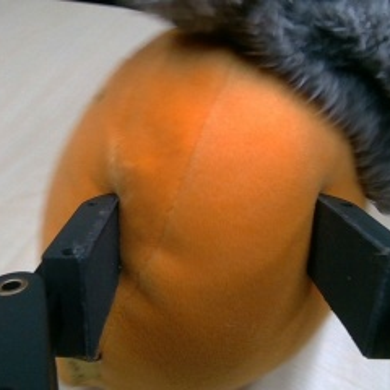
the spot at column 35, row 254 minus the spot at column 371, row 91 depth	9.5 centimetres
lens-to-spot at column 23, row 278 distance	6.6 centimetres
range to the orange plush ball located at column 205, row 211	9.9 centimetres
estimated 3D distance, the spot at column 35, row 254 to the orange plush ball located at column 205, row 211	14.6 centimetres
